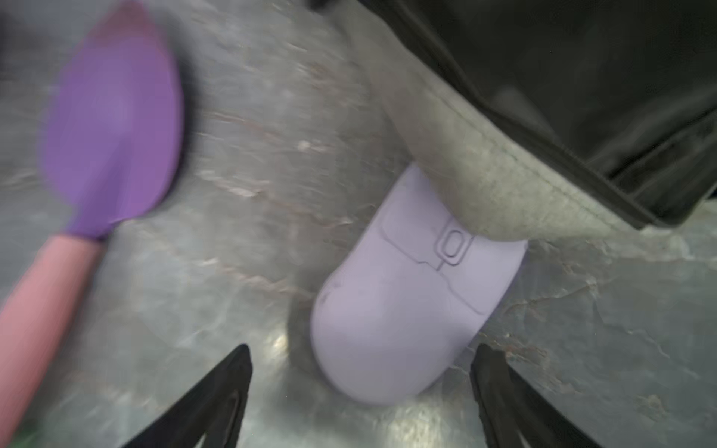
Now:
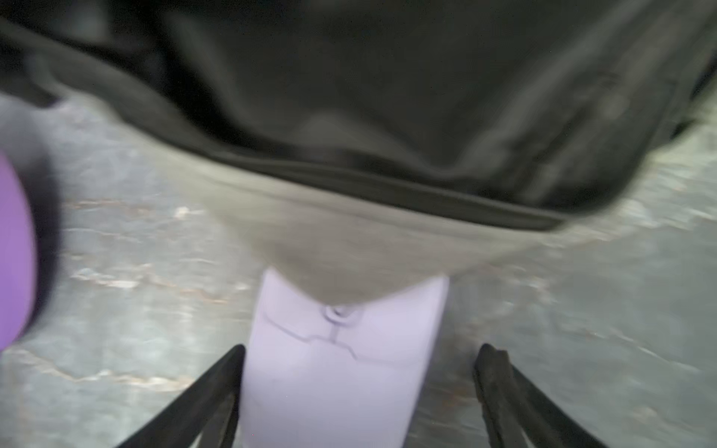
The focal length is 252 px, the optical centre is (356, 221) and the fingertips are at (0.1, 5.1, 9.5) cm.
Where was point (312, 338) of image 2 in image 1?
[423, 263]
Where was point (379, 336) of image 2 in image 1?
[470, 279]
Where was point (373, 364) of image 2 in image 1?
[460, 302]
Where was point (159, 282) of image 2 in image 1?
[274, 199]
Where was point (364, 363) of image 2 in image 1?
[452, 296]
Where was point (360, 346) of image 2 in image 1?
[456, 282]
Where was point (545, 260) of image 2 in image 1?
[599, 264]
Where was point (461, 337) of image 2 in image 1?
[520, 306]
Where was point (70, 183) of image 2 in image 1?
[207, 93]
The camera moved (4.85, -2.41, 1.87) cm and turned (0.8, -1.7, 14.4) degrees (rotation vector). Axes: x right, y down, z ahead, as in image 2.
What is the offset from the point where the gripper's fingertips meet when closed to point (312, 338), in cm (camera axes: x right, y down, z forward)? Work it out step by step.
Same point in image 1: (423, 263)
Lens distortion: small
Corrected for the turn = (423, 263) rotated by (-0.8, 1.7, -14.4) degrees = (440, 248)
Shift in x = 440 - 312 = 128 px
Pixels from centre = 440 - 356 = 84 px
Depth = (focal length × move right - pixels from centre × move ahead) / shift = (252 × 4.85 - 84 × 1.87) / 128 = (1222.2 - 157.08) / 128 = 1065.12 / 128 = 8.3 cm
Right of the camera ≈ -1.4 cm
Down from the camera ≈ 3.6 cm
From the fingertips = (right, down, depth) - fingertips = (-1.4, 3.6, 8.3) - (0.1, 5.1, 9.5) = (-1.5, -1.5, -1.2) cm
Between the fingers? no
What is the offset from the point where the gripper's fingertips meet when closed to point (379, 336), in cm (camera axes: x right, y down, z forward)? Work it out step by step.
Same point in image 1: (470, 279)
Lens distortion: small
Corrected for the turn = (470, 279) rotated by (-0.8, 1.7, -14.4) degrees = (491, 252)
Shift in x = 491 - 379 = 112 px
Pixels from centre = 491 - 356 = 135 px
Depth = (focal length × move right - pixels from centre × move ahead) / shift = (252 × 4.85 - 135 × 1.87) / 112 = (1222.2 - 252.45) / 112 = 969.75 / 112 = 8.7 cm
Right of the camera ≈ 0.8 cm
Down from the camera ≈ 3.7 cm
From the fingertips = (right, down, depth) - fingertips = (0.8, 3.7, 8.7) - (0.1, 5.1, 9.5) = (0.7, -1.4, -0.8) cm
Between the fingers? maybe
